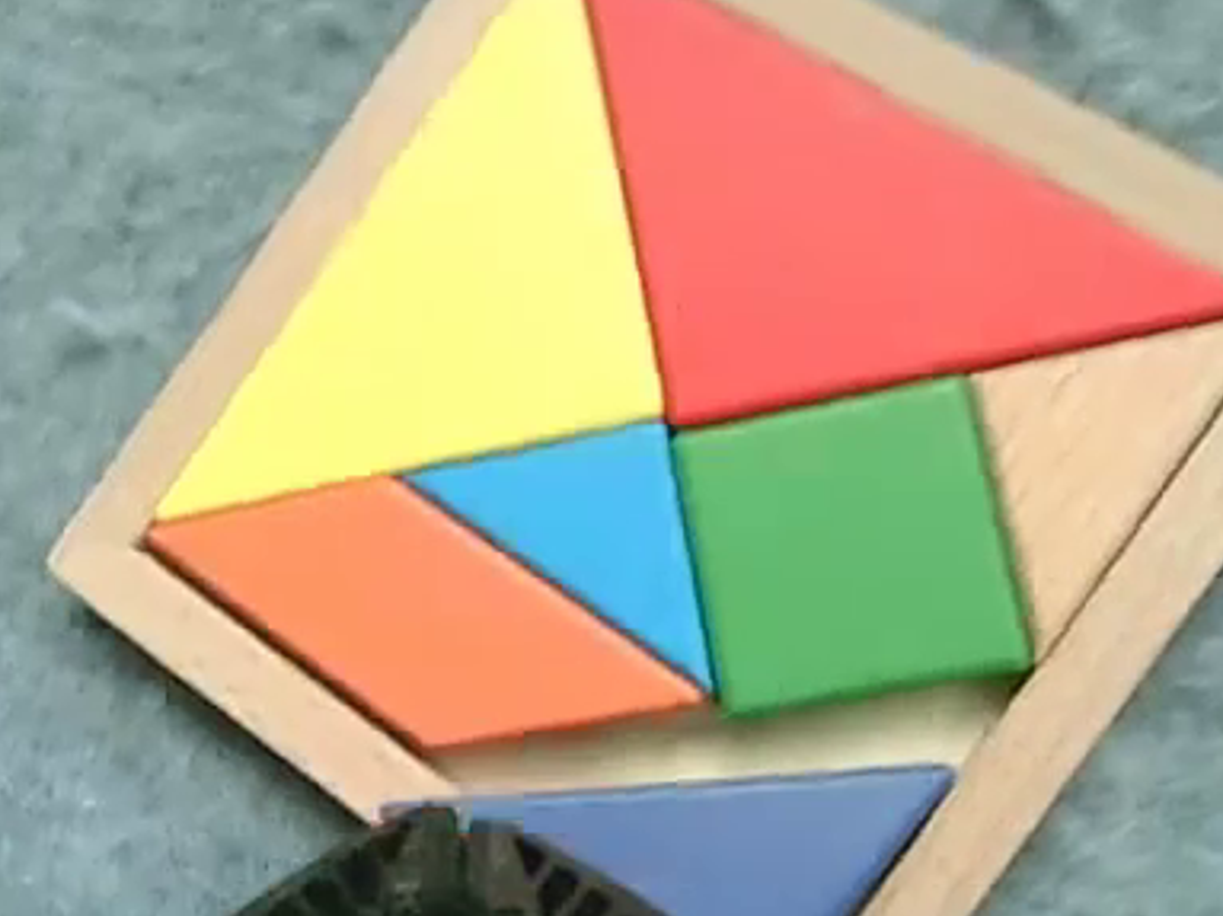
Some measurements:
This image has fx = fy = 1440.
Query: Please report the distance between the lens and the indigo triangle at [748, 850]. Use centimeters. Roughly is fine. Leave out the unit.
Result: 17
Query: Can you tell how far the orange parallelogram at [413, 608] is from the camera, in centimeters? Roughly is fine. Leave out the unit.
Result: 18
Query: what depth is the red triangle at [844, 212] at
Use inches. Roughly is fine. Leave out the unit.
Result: 7
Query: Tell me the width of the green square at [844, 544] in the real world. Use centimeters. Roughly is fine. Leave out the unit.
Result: 4
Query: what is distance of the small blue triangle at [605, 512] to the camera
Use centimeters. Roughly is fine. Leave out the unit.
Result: 17
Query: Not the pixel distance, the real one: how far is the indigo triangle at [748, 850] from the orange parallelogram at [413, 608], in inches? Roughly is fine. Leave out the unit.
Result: 2
